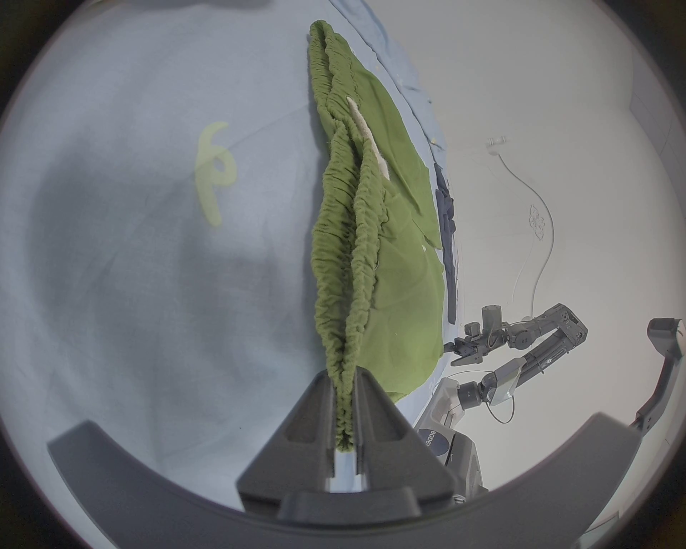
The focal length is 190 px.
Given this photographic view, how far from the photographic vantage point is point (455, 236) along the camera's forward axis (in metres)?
1.078

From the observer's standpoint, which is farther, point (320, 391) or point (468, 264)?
point (468, 264)

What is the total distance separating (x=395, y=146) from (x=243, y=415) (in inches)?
10.44

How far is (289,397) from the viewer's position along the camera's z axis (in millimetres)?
91

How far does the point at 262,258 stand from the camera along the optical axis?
0.288 feet

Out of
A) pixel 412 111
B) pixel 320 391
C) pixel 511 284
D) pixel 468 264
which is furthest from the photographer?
pixel 468 264

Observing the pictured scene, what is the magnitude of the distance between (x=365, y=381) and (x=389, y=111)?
0.803ft

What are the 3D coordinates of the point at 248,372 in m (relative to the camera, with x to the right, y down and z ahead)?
(-0.044, 0.046, 0.075)

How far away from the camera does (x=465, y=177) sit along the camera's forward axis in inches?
41.97

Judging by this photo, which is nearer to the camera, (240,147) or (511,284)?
(240,147)

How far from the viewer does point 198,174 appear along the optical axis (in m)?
0.061

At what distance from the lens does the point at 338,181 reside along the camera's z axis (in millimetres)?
106

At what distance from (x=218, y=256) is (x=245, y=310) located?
0.089 ft

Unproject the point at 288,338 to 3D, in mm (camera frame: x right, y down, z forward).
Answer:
(-30, 35, 96)

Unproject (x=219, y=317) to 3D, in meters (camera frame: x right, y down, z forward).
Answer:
(-0.052, 0.018, 0.068)

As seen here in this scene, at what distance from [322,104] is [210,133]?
0.093 meters

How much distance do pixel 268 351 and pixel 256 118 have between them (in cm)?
13.0

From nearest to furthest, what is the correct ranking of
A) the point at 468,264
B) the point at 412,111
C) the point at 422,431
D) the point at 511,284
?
1. the point at 422,431
2. the point at 412,111
3. the point at 511,284
4. the point at 468,264

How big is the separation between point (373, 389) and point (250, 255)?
82 millimetres

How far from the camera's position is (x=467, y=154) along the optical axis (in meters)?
1.068

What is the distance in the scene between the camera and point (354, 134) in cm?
11.1

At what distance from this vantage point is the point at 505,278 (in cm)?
85.1

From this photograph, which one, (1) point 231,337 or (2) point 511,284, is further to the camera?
(2) point 511,284
